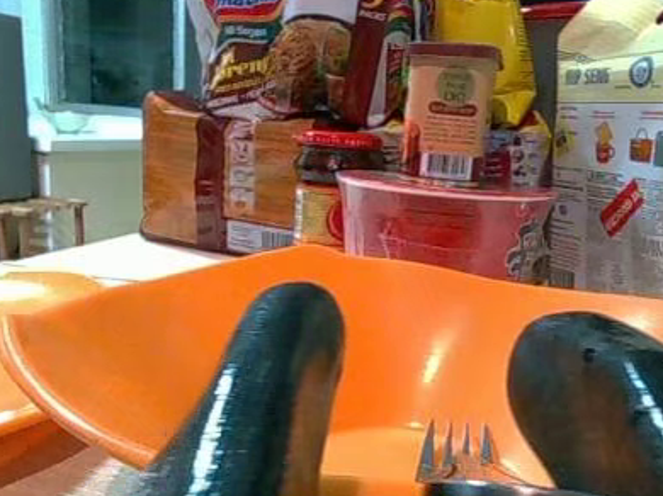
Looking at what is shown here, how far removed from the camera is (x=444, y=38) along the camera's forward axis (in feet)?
1.662

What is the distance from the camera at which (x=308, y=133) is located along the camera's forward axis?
0.471m

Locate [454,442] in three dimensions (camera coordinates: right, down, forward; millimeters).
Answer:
(41, 65, 223)

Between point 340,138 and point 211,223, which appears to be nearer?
point 340,138

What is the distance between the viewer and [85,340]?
0.603 feet

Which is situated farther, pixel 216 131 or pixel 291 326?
pixel 216 131

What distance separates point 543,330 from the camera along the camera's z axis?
95 mm

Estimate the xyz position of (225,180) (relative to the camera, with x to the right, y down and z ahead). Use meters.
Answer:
(-0.081, -0.051, 0.546)

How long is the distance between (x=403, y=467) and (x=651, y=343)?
0.500 ft

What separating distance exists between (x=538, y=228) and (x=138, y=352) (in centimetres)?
25.0

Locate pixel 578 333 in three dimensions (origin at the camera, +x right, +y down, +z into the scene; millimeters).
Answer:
(32, 11, 86)

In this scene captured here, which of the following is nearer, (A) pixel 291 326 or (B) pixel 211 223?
(A) pixel 291 326

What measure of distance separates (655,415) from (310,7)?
0.471 meters

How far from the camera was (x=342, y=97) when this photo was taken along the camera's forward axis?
508 mm

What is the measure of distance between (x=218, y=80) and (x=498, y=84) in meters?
0.212

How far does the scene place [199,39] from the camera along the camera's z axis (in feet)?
1.875

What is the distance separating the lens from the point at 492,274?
0.366m

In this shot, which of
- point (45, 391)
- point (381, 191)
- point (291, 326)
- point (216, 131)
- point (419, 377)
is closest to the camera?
point (291, 326)

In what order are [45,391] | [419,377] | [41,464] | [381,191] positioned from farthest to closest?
[381,191], [419,377], [41,464], [45,391]

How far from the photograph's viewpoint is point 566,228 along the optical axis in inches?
17.75

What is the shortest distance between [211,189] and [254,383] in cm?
49.1

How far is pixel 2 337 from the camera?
0.153m

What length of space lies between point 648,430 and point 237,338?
48 millimetres
